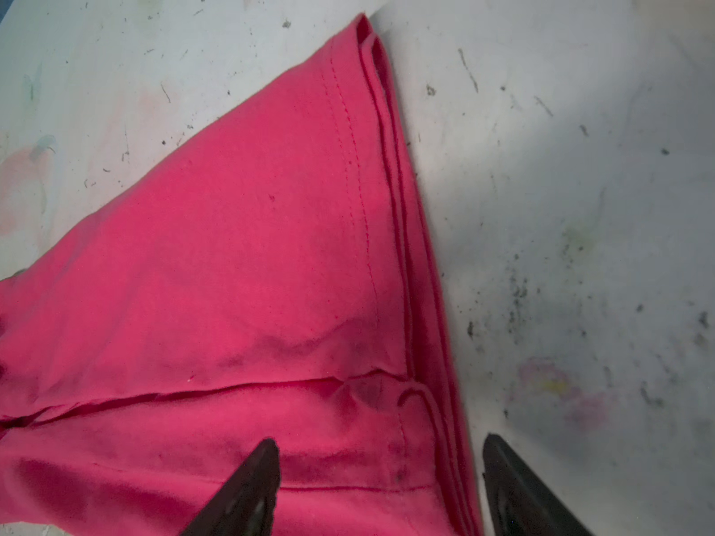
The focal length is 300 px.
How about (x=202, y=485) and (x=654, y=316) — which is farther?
(x=202, y=485)

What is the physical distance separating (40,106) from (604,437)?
1.501 ft

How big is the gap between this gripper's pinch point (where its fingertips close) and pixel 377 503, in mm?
34

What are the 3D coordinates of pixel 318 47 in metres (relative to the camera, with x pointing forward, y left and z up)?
(0.149, 0.018, 0.098)

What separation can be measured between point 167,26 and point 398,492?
11.11 inches

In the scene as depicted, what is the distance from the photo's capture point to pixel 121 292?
19.7cm

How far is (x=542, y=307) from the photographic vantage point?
3.85 inches

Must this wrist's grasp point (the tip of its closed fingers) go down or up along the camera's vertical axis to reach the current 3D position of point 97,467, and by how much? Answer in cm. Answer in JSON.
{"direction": "down", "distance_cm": 6.7}

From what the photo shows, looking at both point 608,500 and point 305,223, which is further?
point 305,223

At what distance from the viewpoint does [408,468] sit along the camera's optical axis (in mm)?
105

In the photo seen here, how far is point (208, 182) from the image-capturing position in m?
0.16

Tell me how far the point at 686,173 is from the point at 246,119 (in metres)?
0.17

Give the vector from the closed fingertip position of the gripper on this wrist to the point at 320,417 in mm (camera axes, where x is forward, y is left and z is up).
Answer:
(32, 20, -4)

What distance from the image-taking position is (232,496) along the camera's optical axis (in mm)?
69

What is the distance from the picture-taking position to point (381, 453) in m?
0.11

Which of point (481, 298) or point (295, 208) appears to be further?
point (295, 208)

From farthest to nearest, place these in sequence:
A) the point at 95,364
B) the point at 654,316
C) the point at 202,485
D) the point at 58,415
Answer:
the point at 58,415 → the point at 95,364 → the point at 202,485 → the point at 654,316

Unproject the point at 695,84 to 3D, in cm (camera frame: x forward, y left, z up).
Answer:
(8.3, -9.8, 5.0)

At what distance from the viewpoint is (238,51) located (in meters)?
0.18

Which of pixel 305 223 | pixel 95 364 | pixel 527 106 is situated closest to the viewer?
pixel 527 106

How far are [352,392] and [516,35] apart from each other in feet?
0.45

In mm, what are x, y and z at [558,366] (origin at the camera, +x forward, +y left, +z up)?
(94, -66, -30)

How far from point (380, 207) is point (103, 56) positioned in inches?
10.76

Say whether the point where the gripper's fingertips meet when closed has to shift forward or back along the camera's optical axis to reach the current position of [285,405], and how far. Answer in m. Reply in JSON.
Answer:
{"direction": "forward", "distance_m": 0.041}

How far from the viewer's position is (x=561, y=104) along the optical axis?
99 millimetres

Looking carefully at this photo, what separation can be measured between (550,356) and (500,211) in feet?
0.16

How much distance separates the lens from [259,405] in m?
0.14
